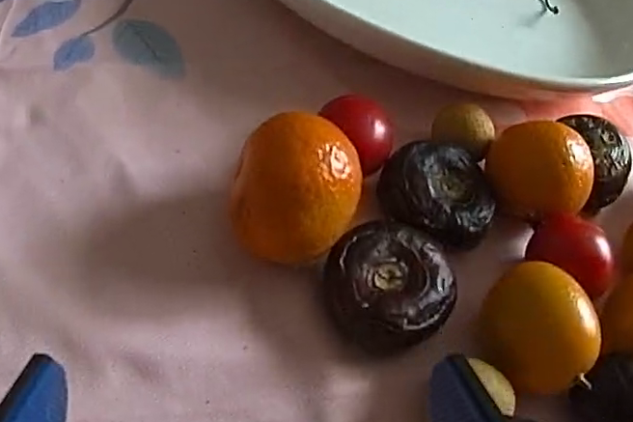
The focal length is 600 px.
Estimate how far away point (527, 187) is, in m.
0.184
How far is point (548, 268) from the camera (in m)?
0.159
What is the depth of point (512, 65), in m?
0.253
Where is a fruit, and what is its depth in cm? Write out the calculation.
Pixel: (296, 188)
Opposite edges: (278, 264), (315, 115)
Span in pixels = sqrt((315 - 278)**2 + (264 - 115)**2) = 154 px
Physical span ~ 4.5 cm
Depth = focal length * physical span / span in pixels = 600 * 4.5 / 154 = 17.5 cm
